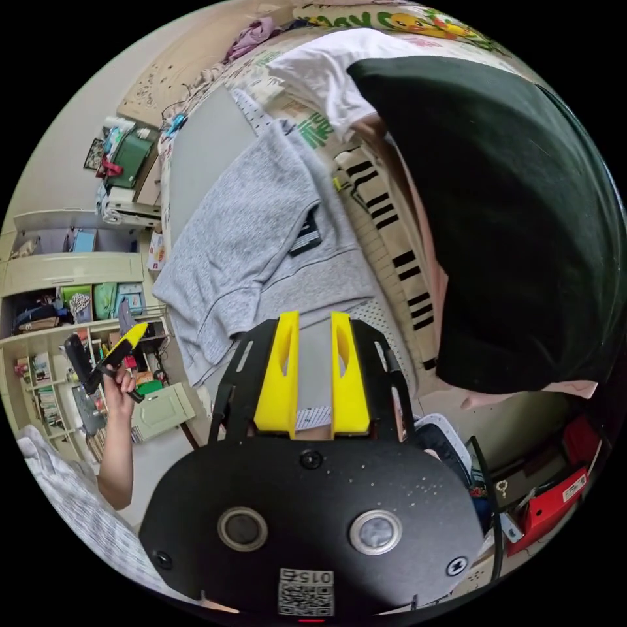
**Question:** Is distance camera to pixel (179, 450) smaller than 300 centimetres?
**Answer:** Yep.

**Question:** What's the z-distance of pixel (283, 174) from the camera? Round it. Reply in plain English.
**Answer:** Depth: 26 centimetres.

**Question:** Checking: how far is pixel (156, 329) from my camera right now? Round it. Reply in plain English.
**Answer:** The camera is 147 centimetres from pixel (156, 329).

